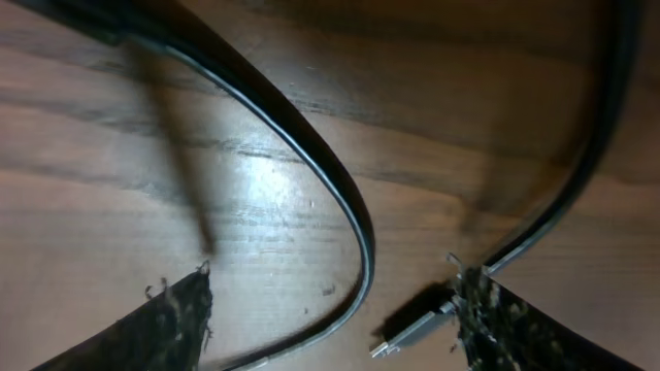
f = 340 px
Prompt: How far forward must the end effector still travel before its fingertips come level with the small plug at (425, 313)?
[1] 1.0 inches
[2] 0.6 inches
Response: [1]

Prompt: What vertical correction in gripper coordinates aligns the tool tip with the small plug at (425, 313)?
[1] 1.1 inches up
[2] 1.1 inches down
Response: [2]

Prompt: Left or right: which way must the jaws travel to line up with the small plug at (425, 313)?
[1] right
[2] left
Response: [1]

